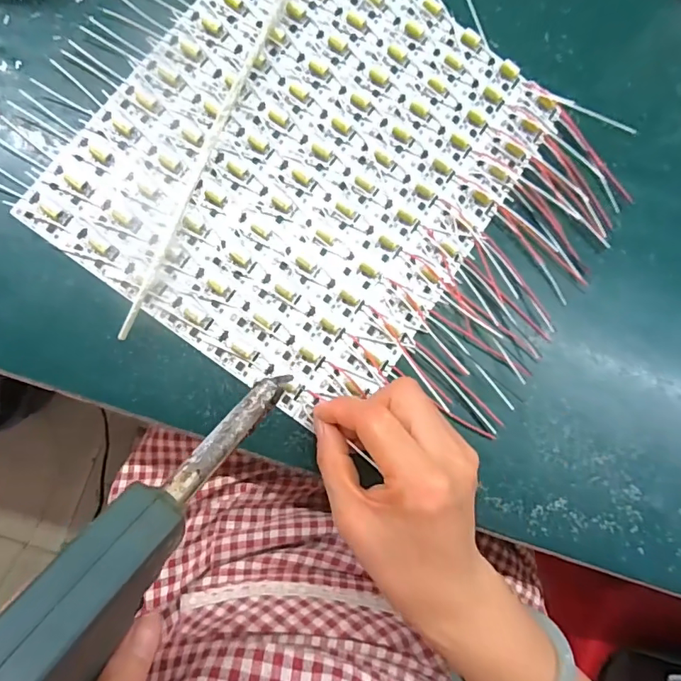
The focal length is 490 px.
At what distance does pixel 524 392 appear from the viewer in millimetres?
340

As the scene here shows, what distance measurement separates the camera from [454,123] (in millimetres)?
345

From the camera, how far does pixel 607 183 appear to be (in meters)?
0.37

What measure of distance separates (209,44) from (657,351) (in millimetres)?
366

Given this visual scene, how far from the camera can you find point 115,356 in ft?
0.93

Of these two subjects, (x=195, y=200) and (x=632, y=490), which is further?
(x=632, y=490)

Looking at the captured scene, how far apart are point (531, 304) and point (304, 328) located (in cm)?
15.7

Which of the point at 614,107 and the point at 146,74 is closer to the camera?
the point at 146,74

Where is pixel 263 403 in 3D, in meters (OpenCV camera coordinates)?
(-0.040, 0.032, 0.248)

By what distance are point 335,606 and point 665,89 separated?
1.452ft

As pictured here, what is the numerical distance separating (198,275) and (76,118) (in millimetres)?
122

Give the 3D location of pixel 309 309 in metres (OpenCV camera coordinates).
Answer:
(-0.021, -0.020, 0.311)

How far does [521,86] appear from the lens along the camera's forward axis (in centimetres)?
36.0

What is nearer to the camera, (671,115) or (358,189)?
(358,189)

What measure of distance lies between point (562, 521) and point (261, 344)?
0.23 meters

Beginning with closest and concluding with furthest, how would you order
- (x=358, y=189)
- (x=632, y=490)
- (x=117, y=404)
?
(x=117, y=404), (x=358, y=189), (x=632, y=490)

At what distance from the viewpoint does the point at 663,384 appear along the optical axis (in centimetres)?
36.6

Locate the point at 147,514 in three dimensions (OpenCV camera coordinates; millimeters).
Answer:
(-75, 67, 184)

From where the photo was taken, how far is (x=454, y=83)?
0.35 metres

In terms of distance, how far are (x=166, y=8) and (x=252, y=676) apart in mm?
388

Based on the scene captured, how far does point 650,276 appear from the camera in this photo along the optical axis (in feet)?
1.21

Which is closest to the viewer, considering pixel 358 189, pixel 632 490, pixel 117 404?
pixel 117 404

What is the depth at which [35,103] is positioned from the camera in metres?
0.28
